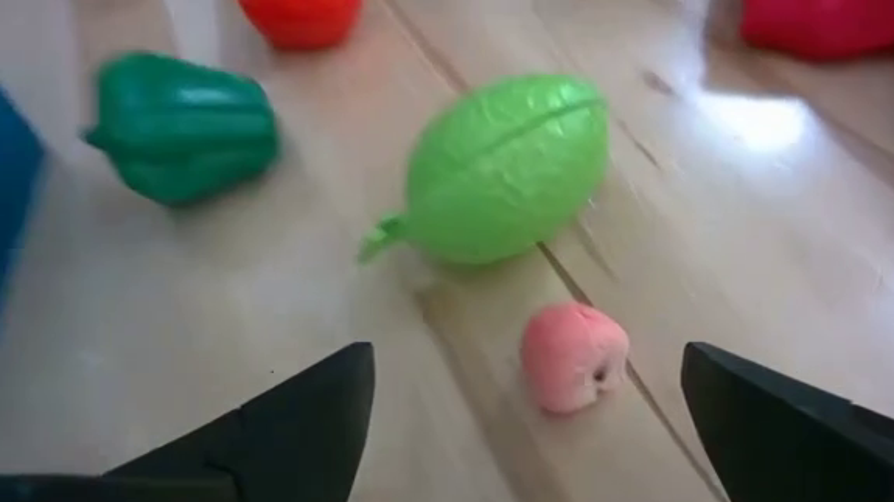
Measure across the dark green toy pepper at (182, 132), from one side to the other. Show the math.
Physical size ~ 4.7 cm
Edge pixels: (163, 204), (200, 66)
Apparent size = sqrt((200 - 163)**2 + (204 - 66)**2) = 143 px
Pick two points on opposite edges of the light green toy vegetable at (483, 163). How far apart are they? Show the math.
Physical size ~ 4.8 cm
Edge pixels: (483, 89), (483, 263)
Apparent size = 263 - 89 = 174 px
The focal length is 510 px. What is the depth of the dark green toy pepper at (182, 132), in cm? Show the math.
Depth = focal length * physical size / apparent size = 510 * 4.7 / 143 = 16.8 cm
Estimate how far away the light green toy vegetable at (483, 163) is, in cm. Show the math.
Depth = focal length * physical size / apparent size = 510 * 4.8 / 174 = 14.1 cm
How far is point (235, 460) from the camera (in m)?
0.060
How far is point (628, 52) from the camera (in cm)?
21.9
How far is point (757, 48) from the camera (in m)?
0.218
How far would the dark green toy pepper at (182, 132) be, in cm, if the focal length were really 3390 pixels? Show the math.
Depth = focal length * physical size / apparent size = 3390 * 4.7 / 143 = 111.4 cm
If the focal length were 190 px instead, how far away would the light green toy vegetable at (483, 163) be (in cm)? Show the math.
Depth = focal length * physical size / apparent size = 190 * 4.8 / 174 = 5.2 cm
